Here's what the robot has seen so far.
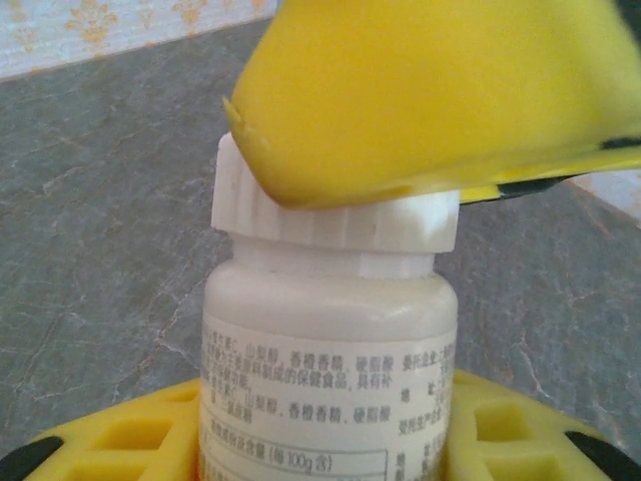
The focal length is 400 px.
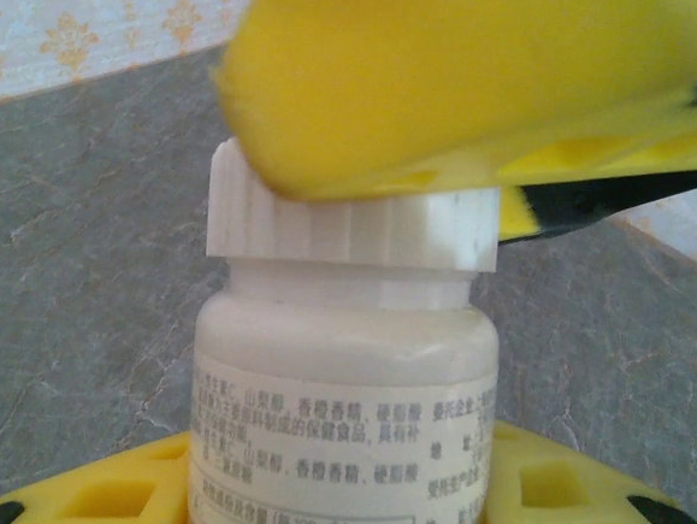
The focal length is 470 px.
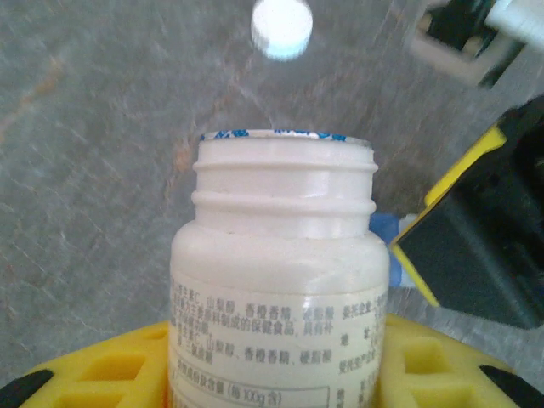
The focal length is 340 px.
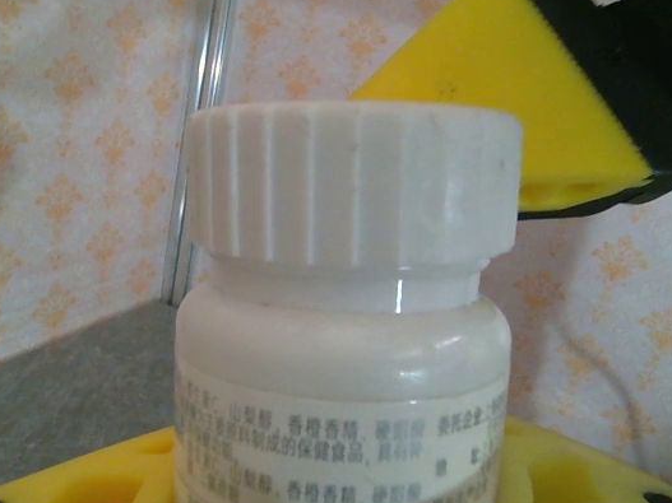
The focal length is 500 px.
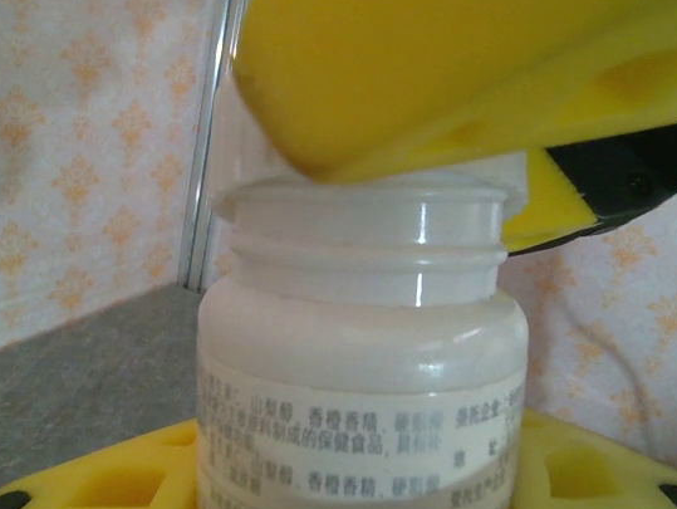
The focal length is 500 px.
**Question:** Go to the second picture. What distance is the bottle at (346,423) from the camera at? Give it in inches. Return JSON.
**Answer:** {"value_in": 2.1}

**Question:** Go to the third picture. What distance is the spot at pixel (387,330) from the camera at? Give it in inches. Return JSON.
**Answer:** {"value_in": 3.0}

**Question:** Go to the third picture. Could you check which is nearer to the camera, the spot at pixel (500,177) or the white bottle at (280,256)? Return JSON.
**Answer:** {"value": "white bottle at (280,256)"}

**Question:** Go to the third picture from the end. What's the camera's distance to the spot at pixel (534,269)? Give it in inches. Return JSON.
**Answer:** {"value_in": 4.6}

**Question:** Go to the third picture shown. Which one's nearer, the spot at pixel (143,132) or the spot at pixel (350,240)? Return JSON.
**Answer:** {"value": "spot at pixel (350,240)"}

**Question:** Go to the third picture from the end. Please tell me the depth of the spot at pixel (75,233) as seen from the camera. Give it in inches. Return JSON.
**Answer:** {"value_in": 7.5}

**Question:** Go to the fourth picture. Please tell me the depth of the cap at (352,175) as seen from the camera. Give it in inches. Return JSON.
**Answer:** {"value_in": 2.1}

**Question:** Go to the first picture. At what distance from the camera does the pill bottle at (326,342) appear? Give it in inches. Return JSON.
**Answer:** {"value_in": 2.2}

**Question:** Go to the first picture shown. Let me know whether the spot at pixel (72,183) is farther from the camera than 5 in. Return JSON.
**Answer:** {"value": true}

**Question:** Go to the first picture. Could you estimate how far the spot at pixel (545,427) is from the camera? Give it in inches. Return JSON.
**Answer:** {"value_in": 2.6}

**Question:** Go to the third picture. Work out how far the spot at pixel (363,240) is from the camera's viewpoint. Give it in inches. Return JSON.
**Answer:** {"value_in": 2.4}

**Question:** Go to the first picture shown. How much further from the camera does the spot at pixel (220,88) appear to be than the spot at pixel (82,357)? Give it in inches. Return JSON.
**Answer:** {"value_in": 9.3}

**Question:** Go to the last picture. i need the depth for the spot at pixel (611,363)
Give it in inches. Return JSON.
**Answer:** {"value_in": 23.3}

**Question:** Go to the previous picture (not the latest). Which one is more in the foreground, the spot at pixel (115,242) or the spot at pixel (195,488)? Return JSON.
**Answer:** {"value": "spot at pixel (195,488)"}

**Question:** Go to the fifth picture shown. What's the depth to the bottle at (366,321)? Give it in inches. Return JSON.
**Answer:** {"value_in": 2.2}

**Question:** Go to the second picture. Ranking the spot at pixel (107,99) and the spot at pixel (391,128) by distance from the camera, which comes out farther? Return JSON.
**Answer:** {"value": "spot at pixel (107,99)"}

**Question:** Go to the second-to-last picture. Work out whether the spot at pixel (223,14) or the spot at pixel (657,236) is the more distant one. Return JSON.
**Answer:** {"value": "spot at pixel (223,14)"}

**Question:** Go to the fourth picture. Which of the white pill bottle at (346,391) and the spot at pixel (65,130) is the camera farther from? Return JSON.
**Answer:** {"value": "spot at pixel (65,130)"}

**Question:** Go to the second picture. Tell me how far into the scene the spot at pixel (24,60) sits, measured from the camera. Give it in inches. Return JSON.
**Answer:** {"value_in": 16.6}

